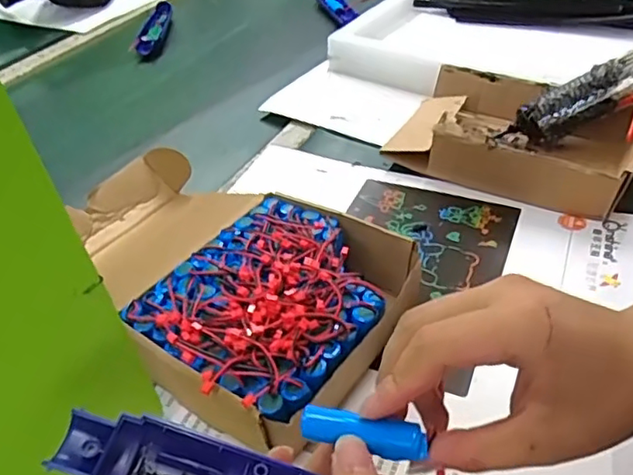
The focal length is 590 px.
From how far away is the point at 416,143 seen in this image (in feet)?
1.841

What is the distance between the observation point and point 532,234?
1.654 ft

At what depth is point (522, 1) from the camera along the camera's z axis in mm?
772

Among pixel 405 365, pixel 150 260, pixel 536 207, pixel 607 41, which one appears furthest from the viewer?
pixel 607 41

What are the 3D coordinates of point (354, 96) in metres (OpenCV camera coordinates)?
(0.045, -0.166, 0.698)

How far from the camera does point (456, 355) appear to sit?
23.6cm

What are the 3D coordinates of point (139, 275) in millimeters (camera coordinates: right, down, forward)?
(-137, 29, 459)

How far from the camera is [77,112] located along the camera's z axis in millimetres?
699

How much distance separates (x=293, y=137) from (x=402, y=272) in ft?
0.880

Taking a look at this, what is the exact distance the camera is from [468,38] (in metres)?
0.813

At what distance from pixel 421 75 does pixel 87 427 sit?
561mm

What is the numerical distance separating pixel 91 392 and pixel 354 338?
15.1 centimetres

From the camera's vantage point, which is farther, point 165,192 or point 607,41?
point 607,41

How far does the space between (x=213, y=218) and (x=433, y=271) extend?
182mm

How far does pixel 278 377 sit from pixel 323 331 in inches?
1.78

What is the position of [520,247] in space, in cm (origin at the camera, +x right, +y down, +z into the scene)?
(17.3, 0.8, 50.2)

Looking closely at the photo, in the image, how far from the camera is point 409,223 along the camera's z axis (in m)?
0.517

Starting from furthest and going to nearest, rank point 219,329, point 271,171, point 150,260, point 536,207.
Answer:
point 271,171, point 536,207, point 150,260, point 219,329

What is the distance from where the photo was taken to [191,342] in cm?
35.1

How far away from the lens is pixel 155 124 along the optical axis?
70.3 cm

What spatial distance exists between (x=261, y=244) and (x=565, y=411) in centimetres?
23.7

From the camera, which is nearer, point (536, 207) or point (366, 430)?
point (366, 430)

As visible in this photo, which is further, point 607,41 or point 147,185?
point 607,41
